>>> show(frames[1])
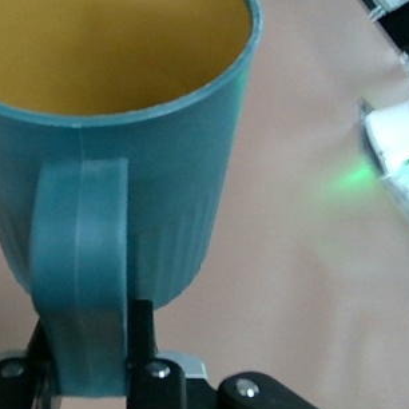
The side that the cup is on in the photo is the left.
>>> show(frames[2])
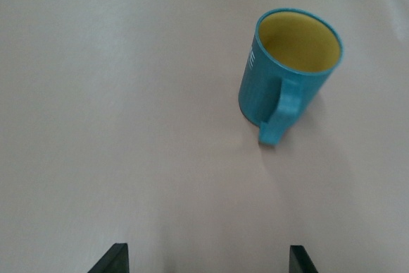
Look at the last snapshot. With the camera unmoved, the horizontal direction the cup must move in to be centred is left.
